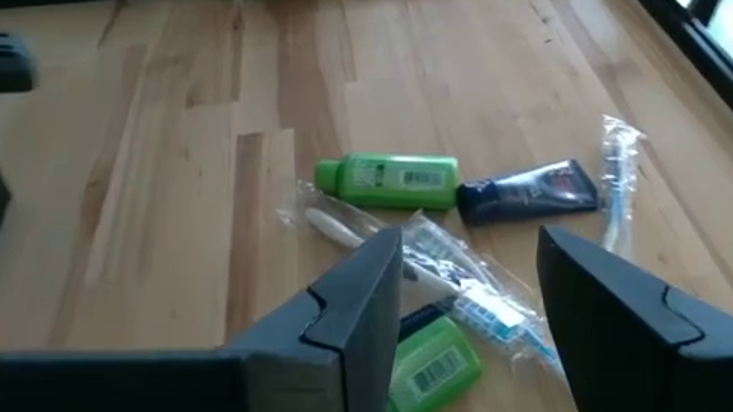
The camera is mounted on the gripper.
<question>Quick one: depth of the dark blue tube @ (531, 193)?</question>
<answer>The camera is 33.0 centimeters from the dark blue tube @ (531, 193).</answer>
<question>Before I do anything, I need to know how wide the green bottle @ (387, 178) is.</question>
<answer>Maybe 3.6 centimeters.</answer>
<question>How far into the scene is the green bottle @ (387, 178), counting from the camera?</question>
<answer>About 32.8 centimeters.</answer>
